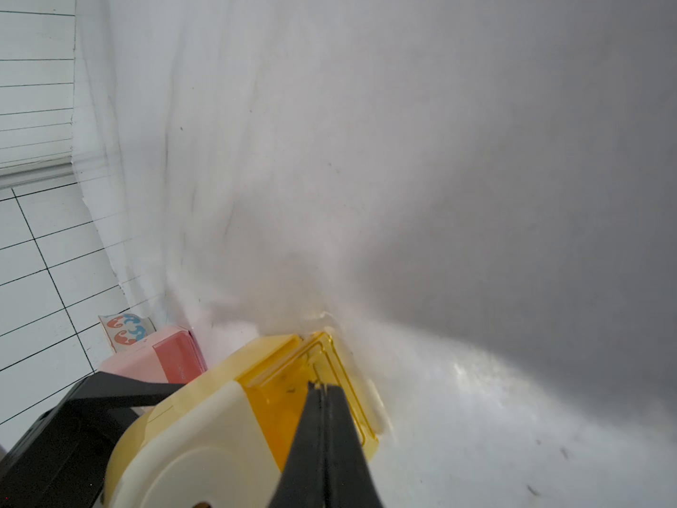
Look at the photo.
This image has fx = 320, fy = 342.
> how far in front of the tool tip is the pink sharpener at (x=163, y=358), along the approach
Approx. 145 mm.
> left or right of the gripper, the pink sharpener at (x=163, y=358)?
For the pink sharpener at (x=163, y=358), it's left.
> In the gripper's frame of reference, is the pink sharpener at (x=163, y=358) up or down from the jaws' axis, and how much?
Shift 145 mm down.
